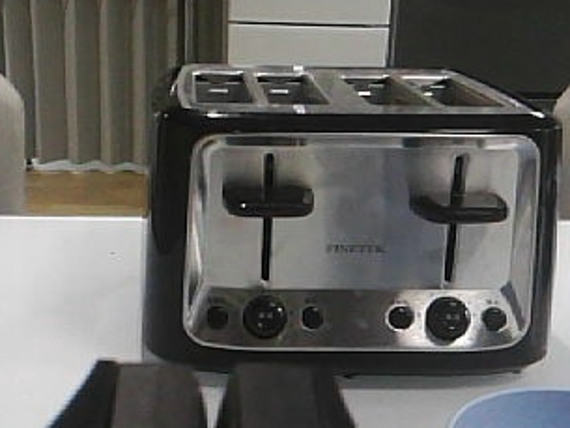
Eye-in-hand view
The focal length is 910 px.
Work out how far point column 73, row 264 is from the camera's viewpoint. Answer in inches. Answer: 30.9
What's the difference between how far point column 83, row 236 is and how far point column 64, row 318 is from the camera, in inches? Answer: 7.4
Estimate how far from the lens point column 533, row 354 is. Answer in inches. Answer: 23.7
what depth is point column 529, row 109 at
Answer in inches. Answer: 23.1
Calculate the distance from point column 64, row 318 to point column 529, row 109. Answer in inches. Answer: 14.1
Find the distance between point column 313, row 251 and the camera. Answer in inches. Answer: 22.5
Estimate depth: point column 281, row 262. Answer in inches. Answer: 22.5
